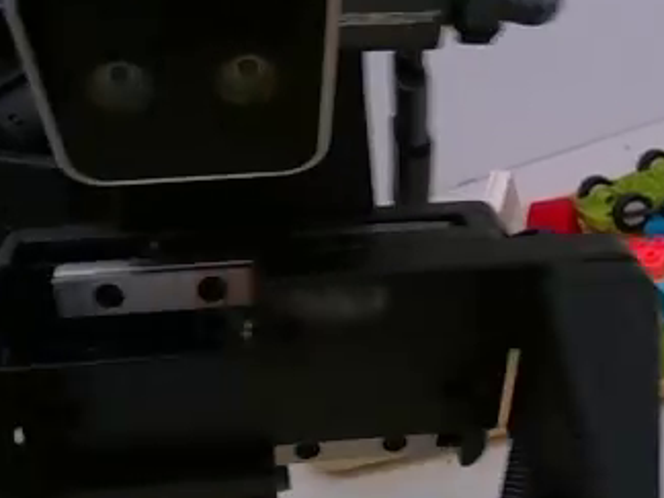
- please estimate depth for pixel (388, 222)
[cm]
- 16.0 centimetres from the camera.
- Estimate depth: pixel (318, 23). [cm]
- That's 10.5 centimetres.
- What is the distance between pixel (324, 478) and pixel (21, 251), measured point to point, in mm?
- Approximately 344 millimetres.
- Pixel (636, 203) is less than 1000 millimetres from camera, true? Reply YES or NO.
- YES.
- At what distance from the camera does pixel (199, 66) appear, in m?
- It's about 0.108 metres away.
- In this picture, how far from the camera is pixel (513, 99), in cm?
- Looks like 76.4 centimetres.
